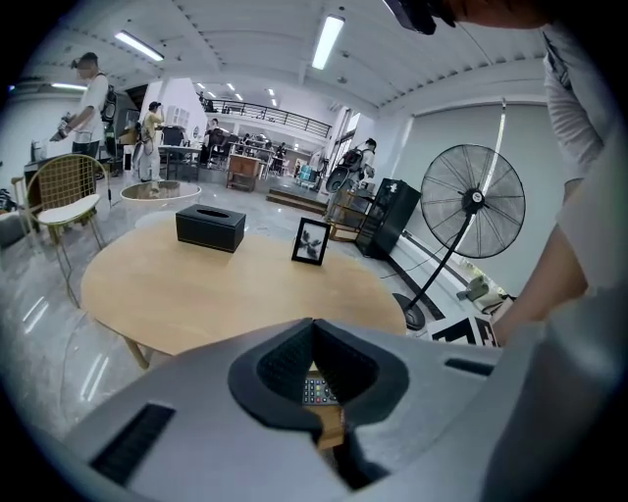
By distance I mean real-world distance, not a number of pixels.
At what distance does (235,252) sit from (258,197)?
3138 mm

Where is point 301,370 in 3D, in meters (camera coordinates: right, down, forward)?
(-0.006, 0.086, 0.084)

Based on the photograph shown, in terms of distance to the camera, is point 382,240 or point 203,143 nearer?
point 382,240

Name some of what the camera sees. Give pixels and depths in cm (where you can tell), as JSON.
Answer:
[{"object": "black tissue box", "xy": [211, 228], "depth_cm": 40.1}, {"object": "standing fan", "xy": [471, 211]}]

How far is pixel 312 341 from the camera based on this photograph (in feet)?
0.316

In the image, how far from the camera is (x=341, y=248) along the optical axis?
6.644 ft

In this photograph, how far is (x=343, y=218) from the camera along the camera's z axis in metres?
2.371

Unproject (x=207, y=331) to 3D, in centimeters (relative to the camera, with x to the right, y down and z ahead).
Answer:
(-19.2, 16.2, 22.2)

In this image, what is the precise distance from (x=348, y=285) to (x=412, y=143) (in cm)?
309.5

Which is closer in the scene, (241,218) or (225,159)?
(241,218)

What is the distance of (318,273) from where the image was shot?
0.504m

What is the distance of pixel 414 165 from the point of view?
79.59 inches

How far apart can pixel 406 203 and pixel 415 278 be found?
0.951 m

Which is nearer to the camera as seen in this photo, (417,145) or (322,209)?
(417,145)

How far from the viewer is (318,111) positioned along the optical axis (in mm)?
3884

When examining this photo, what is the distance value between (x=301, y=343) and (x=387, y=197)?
6.807ft

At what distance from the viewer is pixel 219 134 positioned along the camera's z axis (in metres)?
3.362

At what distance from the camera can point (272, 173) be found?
4.486 metres
